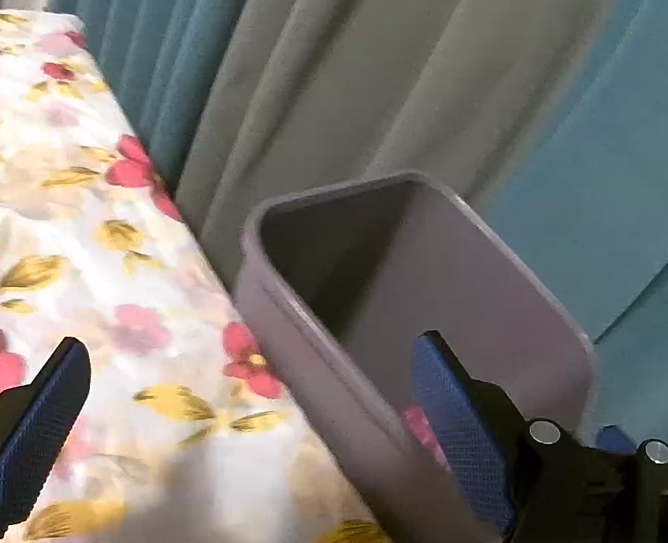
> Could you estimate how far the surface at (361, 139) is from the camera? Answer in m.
Maybe 0.398 m.
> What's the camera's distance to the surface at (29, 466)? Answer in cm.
About 6.7 cm.
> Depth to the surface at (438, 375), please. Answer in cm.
10.5 cm from the camera.
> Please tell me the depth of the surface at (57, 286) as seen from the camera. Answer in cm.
The surface at (57, 286) sits about 18.9 cm away.
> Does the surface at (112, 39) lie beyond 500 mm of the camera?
Yep.
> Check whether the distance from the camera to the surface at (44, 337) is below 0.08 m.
Nope.
